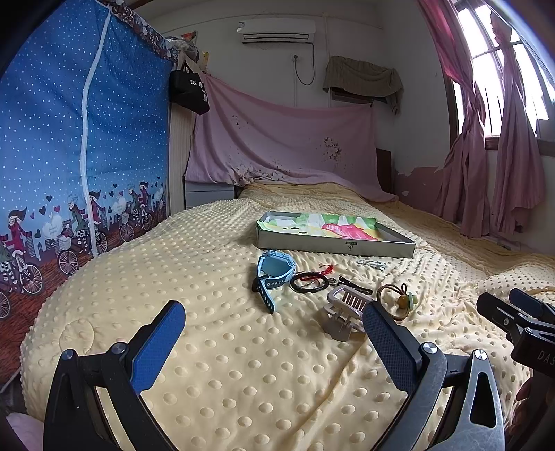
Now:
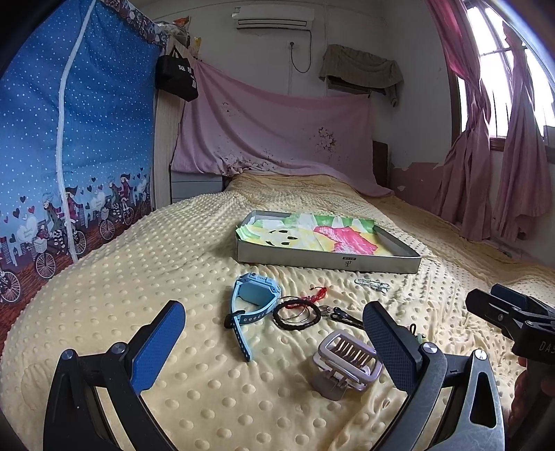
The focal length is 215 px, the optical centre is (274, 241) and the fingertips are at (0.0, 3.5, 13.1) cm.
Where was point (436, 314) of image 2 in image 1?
[428, 285]
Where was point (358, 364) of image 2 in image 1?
[361, 310]
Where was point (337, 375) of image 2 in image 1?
[343, 316]
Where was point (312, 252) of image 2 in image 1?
[319, 237]
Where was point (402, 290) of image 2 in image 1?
[398, 268]
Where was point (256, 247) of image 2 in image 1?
[274, 235]
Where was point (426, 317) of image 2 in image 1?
[419, 286]
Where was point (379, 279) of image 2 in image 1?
[378, 260]
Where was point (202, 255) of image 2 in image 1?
[228, 243]
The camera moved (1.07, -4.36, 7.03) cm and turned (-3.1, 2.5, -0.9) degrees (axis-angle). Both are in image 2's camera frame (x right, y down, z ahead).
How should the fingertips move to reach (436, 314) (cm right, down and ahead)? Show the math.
Same point in image 1: (428, 285)
Lens distortion: too large to triangulate
Estimated depth ≈ 22.7 cm
Right of the camera ≈ 23.0 cm
Down from the camera ≈ 10.3 cm
From the fingertips = (right, down, depth) − fingertips = (23.0, 10.3, 22.7) − (0.0, 3.5, 13.1) = (23.0, 6.8, 9.6) cm
Would closing now pinch that exact spot? no
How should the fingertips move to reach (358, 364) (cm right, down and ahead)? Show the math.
Same point in image 1: (361, 310)
Lens distortion: too large to triangulate
Estimated depth ≈ 16.2 cm
Right of the camera ≈ 7.7 cm
Down from the camera ≈ 11.2 cm
From the fingertips = (right, down, depth) − fingertips = (7.7, 11.2, 16.2) − (0.0, 3.5, 13.1) = (7.7, 7.7, 3.1) cm
Would closing now pinch that exact spot? no
